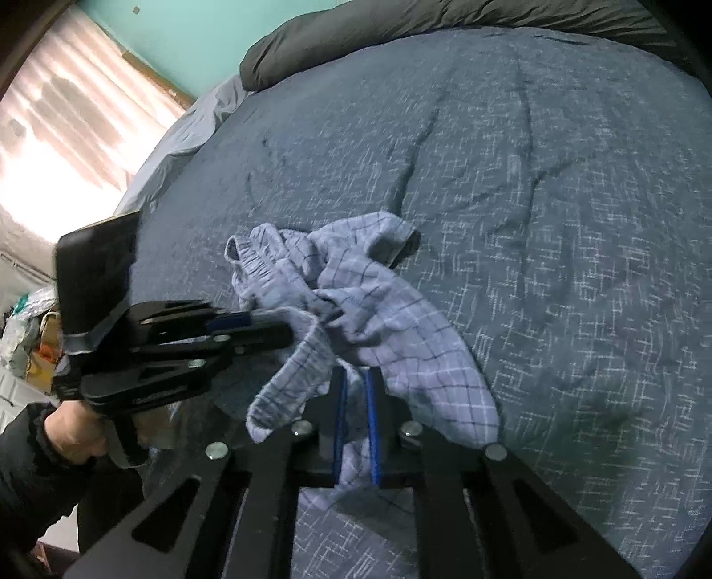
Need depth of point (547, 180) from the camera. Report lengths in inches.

5.9 in.

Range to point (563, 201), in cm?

13.8 cm.

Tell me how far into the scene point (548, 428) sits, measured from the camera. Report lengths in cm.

10.1 cm.

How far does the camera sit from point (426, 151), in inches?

8.6 in.

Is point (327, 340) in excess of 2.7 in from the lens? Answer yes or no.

Yes.

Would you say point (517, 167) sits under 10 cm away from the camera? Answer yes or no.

No.

